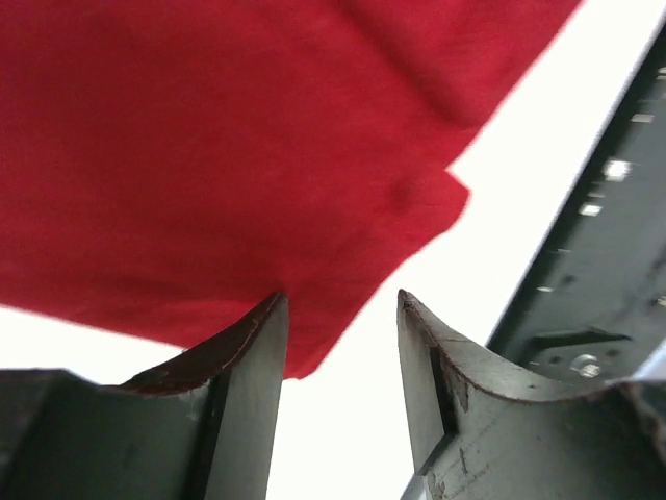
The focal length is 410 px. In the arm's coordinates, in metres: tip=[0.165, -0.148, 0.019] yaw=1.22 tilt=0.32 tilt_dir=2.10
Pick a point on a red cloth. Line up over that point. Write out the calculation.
Red cloth: at (209, 155)
Going straight down, the gripper lands at: (335, 283)
Gap right in the picture: about -0.036 m
Gap up in the picture: about 0.057 m
Picture right, in the arm's axes = (cos(yaw), sin(yaw)) = (cos(1.22), sin(1.22)) = (0.344, 0.939)
Picture up, in the arm's axes = (-sin(yaw), cos(yaw)) = (-0.939, 0.344)
Move = gap right * picture right + gap up * picture up = -0.036 * (0.344, 0.939) + 0.057 * (-0.939, 0.344) = (-0.066, -0.014) m
Target = tip + move = (0.165, -0.148) + (-0.066, -0.014) = (0.099, -0.162) m
Distance to move = sqrt((-0.066)^2 + (-0.014)^2) = 0.067 m
Already lined up (within 0.02 m)? 0.067 >= 0.02, so no
